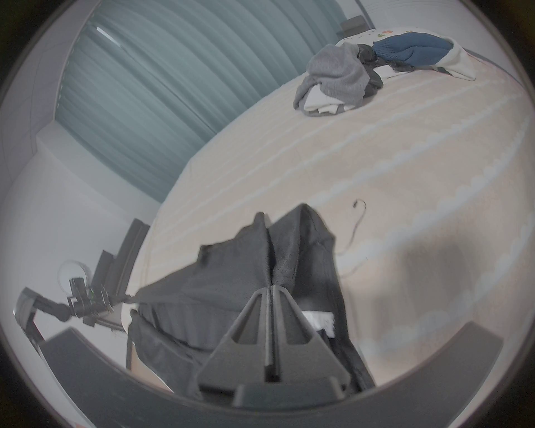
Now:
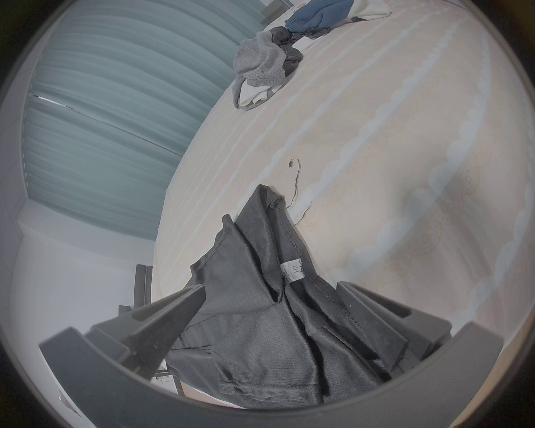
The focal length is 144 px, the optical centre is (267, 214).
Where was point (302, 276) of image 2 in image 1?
[332, 335]
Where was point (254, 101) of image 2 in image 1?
[320, 110]
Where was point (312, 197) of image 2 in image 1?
[369, 255]
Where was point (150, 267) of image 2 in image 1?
[146, 226]
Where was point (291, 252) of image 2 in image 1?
[328, 305]
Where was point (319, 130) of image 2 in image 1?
[395, 180]
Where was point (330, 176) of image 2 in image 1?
[396, 240]
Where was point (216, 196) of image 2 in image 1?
[247, 195]
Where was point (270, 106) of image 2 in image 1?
[338, 123]
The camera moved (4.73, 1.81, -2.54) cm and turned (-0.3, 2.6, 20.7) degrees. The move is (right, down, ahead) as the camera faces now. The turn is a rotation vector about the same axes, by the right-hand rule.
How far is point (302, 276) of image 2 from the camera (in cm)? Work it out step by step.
Same point in image 1: (332, 335)
Lens distortion: too large to triangulate
Depth by eye ~ 11.5 cm
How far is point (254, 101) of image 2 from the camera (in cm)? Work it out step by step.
Same point in image 1: (320, 110)
Lens distortion: too large to triangulate
Depth by eye ~ 28.7 cm
